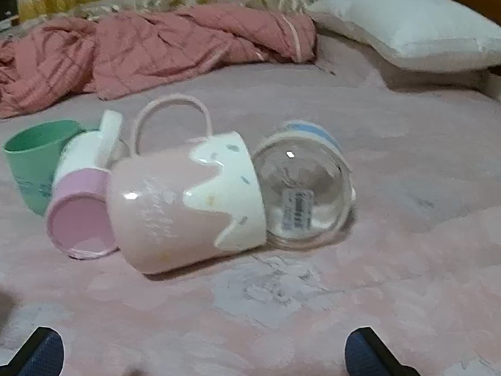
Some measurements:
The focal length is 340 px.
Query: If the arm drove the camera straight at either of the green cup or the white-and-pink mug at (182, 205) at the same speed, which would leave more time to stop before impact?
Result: The green cup
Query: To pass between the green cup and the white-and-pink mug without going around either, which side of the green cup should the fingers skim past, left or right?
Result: Right
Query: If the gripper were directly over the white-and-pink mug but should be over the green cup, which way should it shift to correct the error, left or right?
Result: Left
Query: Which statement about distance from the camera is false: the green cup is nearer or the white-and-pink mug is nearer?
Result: The green cup is nearer
